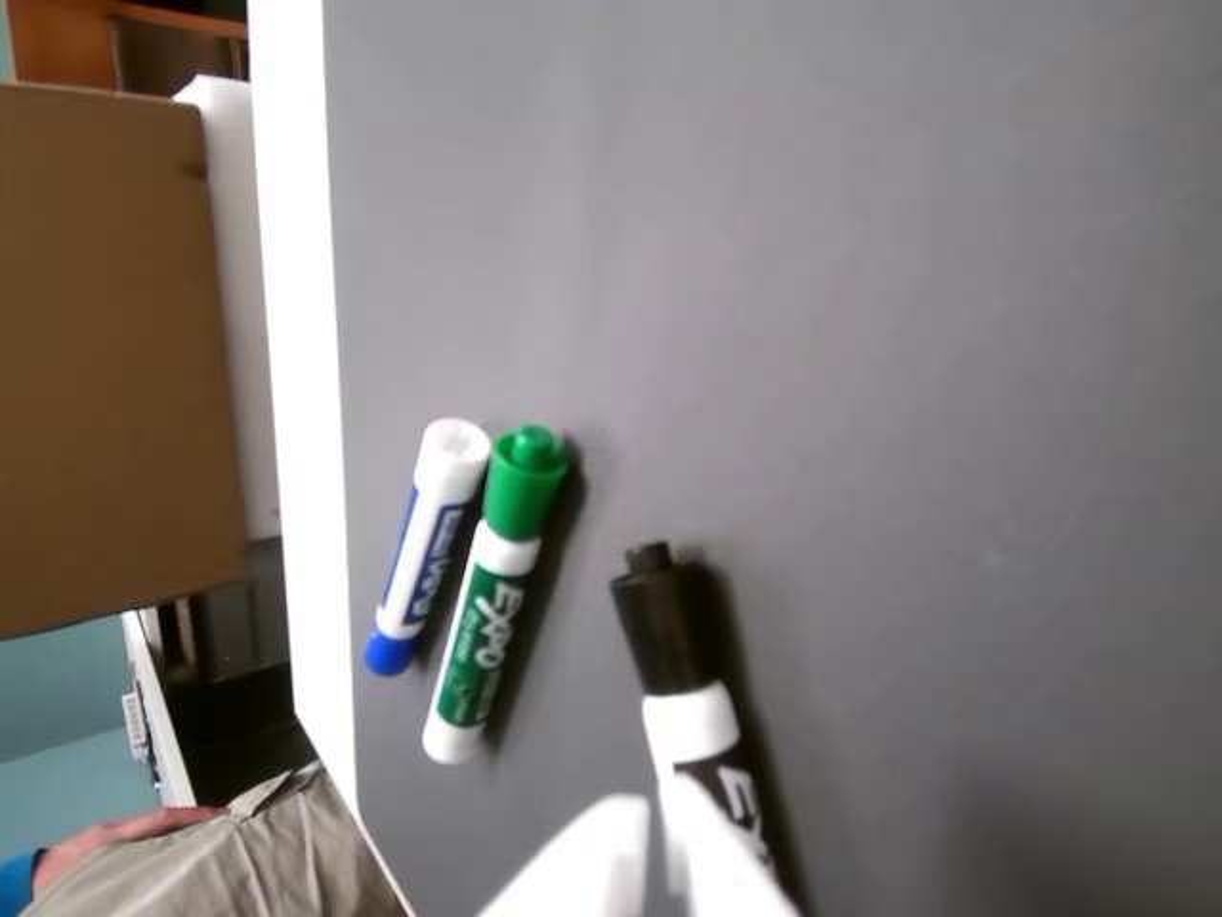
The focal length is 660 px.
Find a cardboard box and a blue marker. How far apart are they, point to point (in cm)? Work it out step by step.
Cardboard box: pixel (105, 363), depth ≈ 54.4 cm
Blue marker: pixel (426, 545), depth ≈ 20.2 cm
Offset across the image ≈ 37.3 cm
Depth offset = 54.4 - 20.2 = 34.2 cm
Total distance = √(offset across the image² + depth offset²) = √(37.3² + 34.2²) = 50.6 cm
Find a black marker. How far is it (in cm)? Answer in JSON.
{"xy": [680, 660], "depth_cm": 11.8}
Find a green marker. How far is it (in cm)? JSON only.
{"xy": [499, 591], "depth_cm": 16.9}
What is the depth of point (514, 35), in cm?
15.2
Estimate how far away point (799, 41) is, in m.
0.098
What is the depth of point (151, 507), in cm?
59.2
